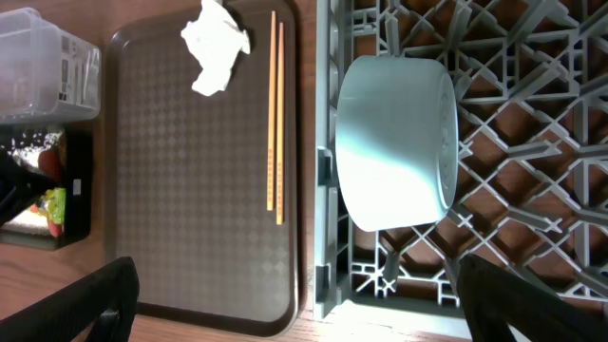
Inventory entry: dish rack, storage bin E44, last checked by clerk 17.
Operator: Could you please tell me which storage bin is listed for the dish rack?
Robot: The dish rack is listed in storage bin E44.
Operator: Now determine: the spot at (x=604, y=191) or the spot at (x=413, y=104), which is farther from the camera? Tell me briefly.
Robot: The spot at (x=604, y=191) is the more distant one.
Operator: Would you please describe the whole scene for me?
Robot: The photo looks down on a brown wooden surface holding a dark tray with a pair of chopsticks and a crumpled white tissue on it. To the right is a pale grey lattice rack or crate with a smooth, rounded, pale object resting in it. At the left edge are a clear plastic container and a black container with colourful contents, and dark gripper parts show at the edges of the view.
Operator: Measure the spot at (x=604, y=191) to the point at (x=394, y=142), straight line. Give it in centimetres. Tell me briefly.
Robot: 24.2 centimetres
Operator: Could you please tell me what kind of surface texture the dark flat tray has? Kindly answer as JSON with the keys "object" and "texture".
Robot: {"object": "dark flat tray", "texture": "fine woven or checkered pattern"}
